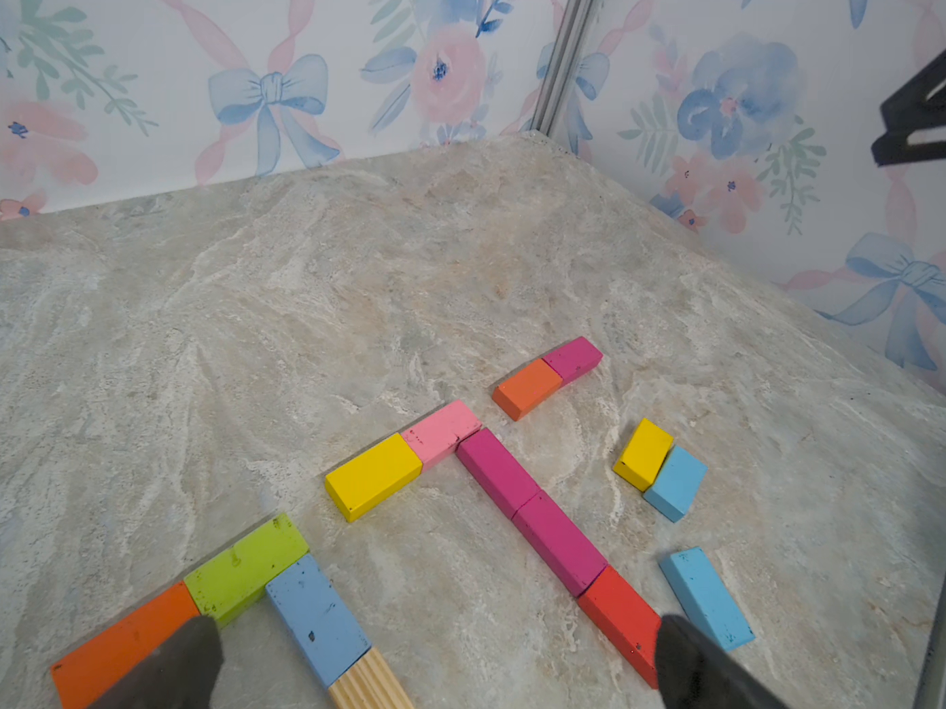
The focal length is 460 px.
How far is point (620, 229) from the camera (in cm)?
61.8
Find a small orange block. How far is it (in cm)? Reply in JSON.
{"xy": [92, 667], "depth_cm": 21.5}
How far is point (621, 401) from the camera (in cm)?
41.8
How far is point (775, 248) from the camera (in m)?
0.632
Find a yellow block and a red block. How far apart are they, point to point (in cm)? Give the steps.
Yellow block: pixel (382, 470), depth ≈ 30.9 cm
Red block: pixel (627, 619), depth ≈ 27.7 cm
Gap in the image plane ≈ 17.1 cm
Depth gap = 30.9 − 27.7 = 3.2 cm
Total distance = √(gap in the image plane² + depth gap²) = √(17.1² + 3.2²) = 17.4 cm
